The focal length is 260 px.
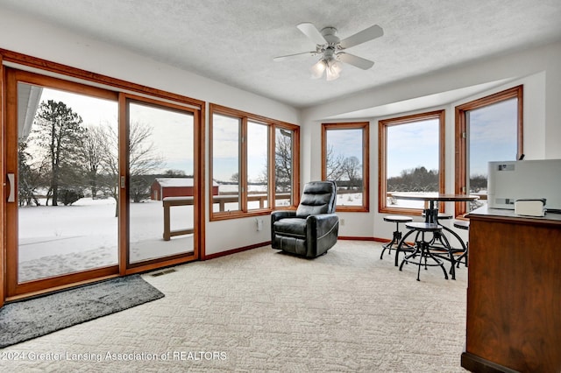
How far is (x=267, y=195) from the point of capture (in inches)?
193

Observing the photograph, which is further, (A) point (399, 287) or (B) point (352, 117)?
(B) point (352, 117)

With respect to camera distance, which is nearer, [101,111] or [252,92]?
[101,111]

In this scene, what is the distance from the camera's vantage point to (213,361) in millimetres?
1605

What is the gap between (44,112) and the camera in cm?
261

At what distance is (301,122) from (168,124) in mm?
2747

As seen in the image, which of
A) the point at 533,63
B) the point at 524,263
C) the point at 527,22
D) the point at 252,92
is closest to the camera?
the point at 524,263

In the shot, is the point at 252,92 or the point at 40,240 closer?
the point at 40,240

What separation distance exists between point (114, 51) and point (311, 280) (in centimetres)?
334

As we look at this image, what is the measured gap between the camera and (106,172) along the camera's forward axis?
3.00m

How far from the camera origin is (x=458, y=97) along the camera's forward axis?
385 cm

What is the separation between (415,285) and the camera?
111 inches

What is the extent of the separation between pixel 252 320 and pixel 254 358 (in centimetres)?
46

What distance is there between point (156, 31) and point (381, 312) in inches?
132

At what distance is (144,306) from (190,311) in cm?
44

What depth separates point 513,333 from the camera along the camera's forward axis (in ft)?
4.72

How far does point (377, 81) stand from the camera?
3998 millimetres

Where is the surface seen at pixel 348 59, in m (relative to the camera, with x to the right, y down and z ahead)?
(0.68, -1.28, 2.66)

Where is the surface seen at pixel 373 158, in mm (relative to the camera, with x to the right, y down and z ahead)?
(1765, -539, 4996)

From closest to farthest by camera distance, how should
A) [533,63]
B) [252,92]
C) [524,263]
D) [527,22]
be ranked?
1. [524,263]
2. [527,22]
3. [533,63]
4. [252,92]

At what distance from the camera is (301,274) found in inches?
123

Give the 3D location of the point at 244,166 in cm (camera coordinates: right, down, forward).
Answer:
(-61, -33, 440)

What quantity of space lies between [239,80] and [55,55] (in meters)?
2.09
